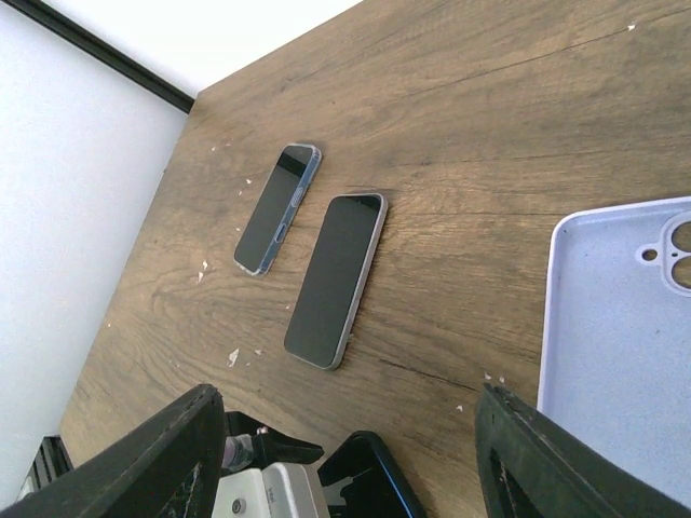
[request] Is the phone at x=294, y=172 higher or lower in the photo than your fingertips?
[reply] higher
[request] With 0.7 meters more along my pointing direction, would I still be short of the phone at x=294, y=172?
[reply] no
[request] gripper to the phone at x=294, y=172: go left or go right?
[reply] left
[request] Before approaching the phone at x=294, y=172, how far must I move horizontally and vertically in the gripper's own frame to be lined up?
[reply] left 0.060 meters, then down 0.036 meters
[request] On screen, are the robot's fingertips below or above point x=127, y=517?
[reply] above
